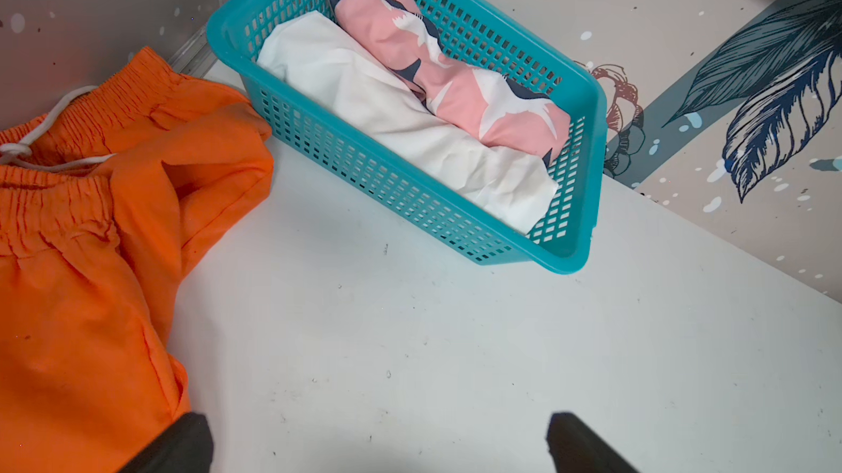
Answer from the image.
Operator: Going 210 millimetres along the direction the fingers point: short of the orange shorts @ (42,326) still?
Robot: No.
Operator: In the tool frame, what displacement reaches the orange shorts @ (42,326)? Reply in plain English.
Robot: In the gripper's own frame, the offset from the fingertips to the orange shorts @ (42,326) is 205 millimetres left, 60 millimetres down and 105 millimetres forward.
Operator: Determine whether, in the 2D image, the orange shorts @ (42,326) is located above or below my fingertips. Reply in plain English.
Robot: The orange shorts @ (42,326) appears above the fingertips in the 2D image.
